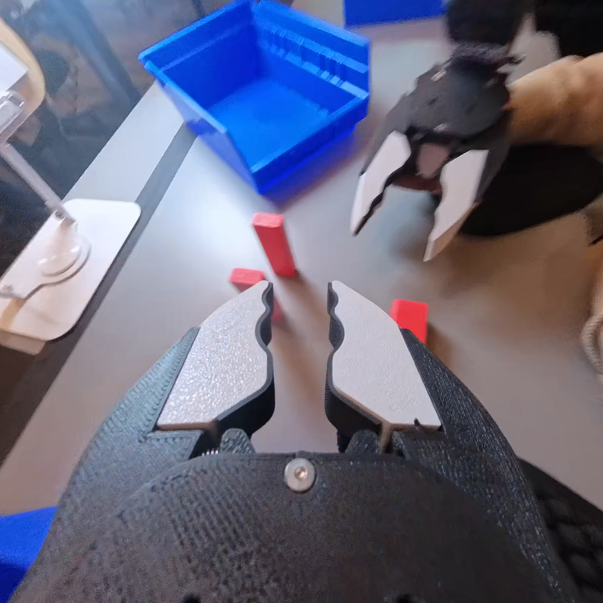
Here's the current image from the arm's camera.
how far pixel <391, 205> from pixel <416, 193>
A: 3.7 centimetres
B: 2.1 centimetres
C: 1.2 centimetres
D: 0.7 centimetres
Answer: A
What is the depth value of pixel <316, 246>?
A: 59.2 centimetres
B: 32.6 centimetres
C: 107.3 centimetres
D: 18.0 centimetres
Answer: B
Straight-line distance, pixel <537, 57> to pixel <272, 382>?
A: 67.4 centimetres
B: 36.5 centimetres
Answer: A
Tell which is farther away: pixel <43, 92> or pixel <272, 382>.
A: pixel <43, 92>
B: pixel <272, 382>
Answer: A
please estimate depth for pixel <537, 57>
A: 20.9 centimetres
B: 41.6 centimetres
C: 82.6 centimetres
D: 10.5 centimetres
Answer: B
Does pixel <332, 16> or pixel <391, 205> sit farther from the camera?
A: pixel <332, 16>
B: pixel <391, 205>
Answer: A
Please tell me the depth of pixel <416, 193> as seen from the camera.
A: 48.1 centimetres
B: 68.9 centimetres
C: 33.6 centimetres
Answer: C
